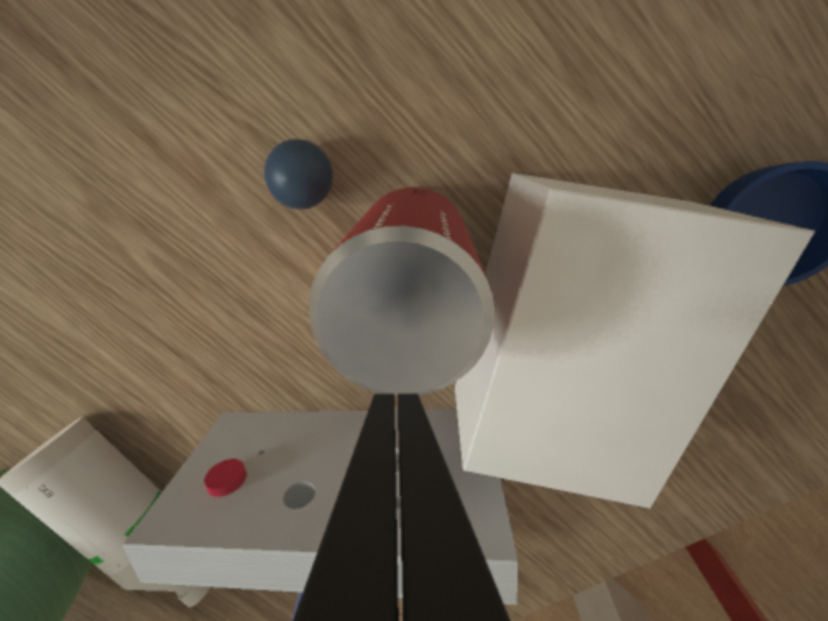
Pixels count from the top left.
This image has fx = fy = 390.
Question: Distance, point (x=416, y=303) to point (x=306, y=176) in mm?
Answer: 111

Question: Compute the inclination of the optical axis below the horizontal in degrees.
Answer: 66

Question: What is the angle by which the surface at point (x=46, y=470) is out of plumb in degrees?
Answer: 44

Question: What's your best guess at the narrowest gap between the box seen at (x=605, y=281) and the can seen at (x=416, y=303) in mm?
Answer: 16

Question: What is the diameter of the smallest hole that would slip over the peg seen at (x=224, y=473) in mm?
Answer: 25

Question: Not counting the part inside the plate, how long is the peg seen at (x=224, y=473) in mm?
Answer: 7

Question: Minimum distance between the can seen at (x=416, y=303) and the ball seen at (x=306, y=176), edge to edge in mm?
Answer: 24

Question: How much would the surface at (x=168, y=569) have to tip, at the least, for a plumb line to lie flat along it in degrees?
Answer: 90

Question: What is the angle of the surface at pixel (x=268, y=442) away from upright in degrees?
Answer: 1

